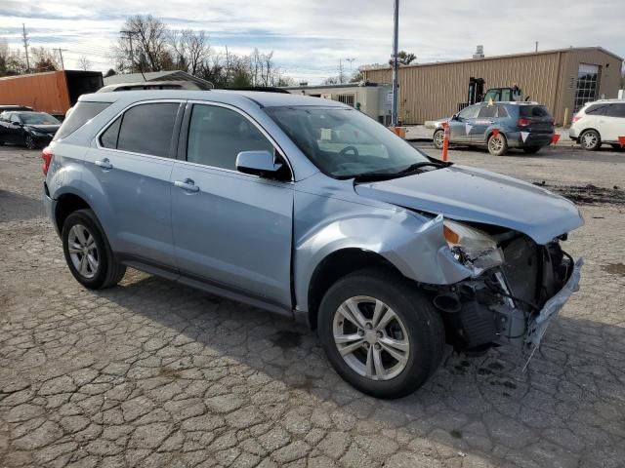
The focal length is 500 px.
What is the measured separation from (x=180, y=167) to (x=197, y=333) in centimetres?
131

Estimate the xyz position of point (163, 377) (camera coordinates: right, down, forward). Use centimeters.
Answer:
(-98, 95, 330)

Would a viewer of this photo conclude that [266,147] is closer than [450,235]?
No

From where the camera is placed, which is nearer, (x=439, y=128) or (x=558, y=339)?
(x=558, y=339)

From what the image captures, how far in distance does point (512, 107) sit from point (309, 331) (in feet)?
47.5

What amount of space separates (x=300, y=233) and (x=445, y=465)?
1.55 meters

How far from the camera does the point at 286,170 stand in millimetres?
3303

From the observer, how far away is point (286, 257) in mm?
3262

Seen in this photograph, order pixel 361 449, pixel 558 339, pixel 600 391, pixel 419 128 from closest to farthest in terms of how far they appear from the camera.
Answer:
pixel 361 449 < pixel 600 391 < pixel 558 339 < pixel 419 128

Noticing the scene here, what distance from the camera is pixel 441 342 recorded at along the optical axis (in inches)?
109

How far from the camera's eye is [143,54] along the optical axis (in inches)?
2662

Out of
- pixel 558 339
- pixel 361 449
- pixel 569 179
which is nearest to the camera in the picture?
pixel 361 449

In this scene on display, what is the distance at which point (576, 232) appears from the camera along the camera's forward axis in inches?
267

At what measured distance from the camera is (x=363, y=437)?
273 cm

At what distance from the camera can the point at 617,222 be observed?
7.32 meters

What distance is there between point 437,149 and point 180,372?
17.3 m

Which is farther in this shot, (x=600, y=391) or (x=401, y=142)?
(x=401, y=142)

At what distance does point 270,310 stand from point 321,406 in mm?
773

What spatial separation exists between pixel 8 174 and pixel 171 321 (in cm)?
1119

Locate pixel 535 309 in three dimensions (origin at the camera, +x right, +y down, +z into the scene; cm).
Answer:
(133, 45, 298)

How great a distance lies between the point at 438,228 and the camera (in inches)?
106

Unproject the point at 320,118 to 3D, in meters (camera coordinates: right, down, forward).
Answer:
(0.06, -0.90, 3.89)

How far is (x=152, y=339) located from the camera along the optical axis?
3822mm
